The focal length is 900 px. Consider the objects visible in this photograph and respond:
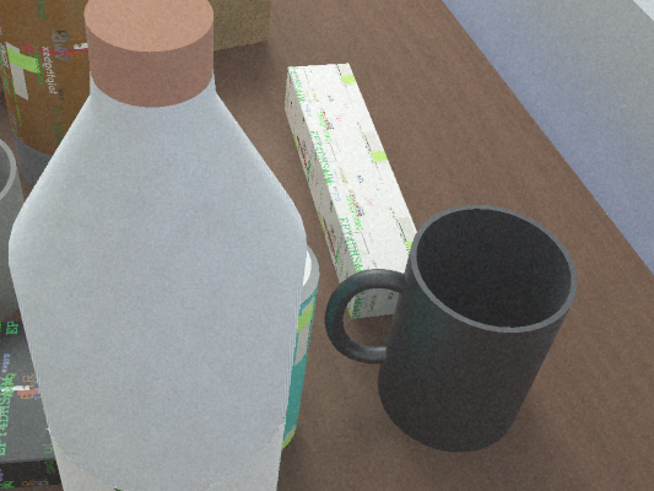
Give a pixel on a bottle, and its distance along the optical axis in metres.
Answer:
(162, 318), 0.237 metres

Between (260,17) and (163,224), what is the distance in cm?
51.9

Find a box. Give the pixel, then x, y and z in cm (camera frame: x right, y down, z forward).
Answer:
(349,179), at (1.4, -4.2, 57.9)

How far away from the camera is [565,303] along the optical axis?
1.416 ft

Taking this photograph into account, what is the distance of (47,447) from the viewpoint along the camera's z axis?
444 mm

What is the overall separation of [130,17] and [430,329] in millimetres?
263

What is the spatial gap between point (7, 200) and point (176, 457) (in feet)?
0.82

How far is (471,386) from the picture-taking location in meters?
0.45

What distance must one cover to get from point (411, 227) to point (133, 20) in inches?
14.23

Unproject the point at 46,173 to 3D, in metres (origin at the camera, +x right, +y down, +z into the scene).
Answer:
(-0.078, -0.020, 0.248)

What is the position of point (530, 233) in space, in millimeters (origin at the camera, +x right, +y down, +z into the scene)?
(106, -6, 470)

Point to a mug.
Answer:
(452, 355)

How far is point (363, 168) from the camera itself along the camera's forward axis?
0.59 metres

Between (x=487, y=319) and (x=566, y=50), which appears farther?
(x=566, y=50)

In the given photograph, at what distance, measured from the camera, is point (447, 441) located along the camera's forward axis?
0.49 meters

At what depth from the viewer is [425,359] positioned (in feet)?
1.48

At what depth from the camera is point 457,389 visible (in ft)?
1.49

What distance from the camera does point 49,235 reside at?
23.9cm
